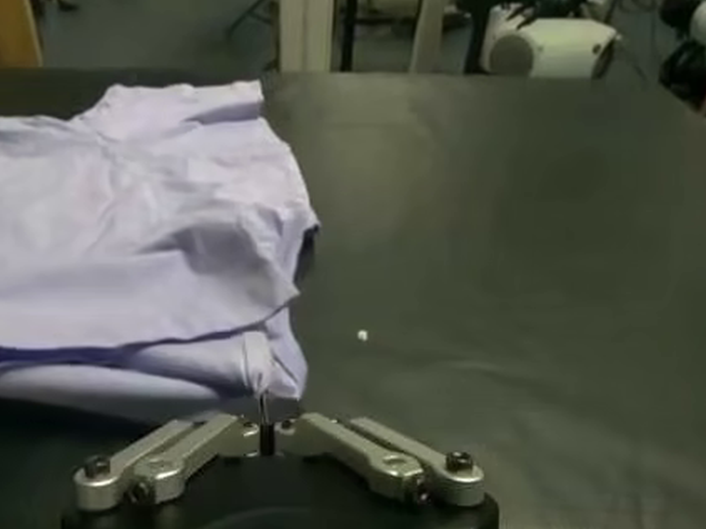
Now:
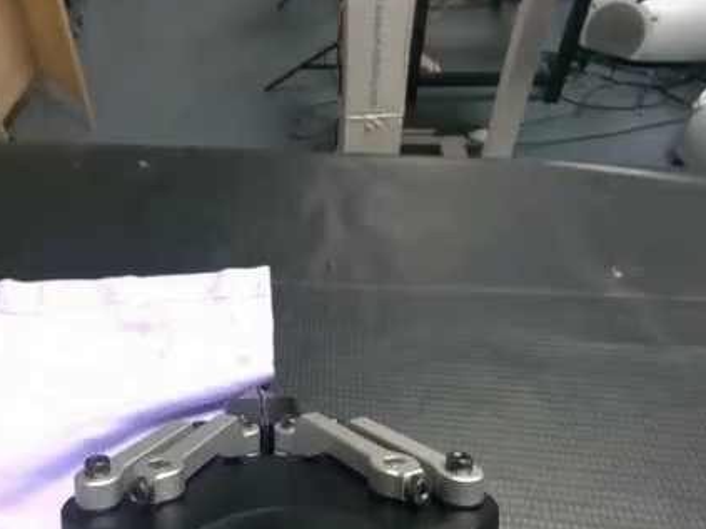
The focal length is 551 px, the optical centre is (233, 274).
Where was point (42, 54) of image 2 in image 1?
[8, 63]
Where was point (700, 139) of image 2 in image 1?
hidden
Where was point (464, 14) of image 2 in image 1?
[388, 43]
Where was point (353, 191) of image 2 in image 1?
[271, 85]
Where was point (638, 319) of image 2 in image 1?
[421, 131]
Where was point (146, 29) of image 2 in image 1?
[102, 48]
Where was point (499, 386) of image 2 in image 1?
[343, 155]
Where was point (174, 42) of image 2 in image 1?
[129, 60]
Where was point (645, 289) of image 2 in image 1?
[428, 120]
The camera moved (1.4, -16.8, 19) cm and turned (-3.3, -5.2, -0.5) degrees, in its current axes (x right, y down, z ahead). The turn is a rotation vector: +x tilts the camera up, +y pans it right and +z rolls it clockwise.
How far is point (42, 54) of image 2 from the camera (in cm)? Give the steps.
Same point in image 1: (8, 63)
Lens distortion: small
With the camera's turn undone = (8, 63) rotated by (3.3, 5.2, 0.5) degrees = (62, 32)
Parallax in y = 32 - 54 = -22 px
Pixels from centre = 32 - 274 = -242 px
Depth = (focal length * move down - pixels from centre * move ahead) / parallax = (551 * (-16.8) - (-242) * 19) / (-22) = (-9256.8 - (-4598)) / (-22) = -4658.8 / (-22) = 211.8 cm
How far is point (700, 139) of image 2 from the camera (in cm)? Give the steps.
Same point in image 1: hidden, so can't triangulate
Depth by eye: about 149.2 cm
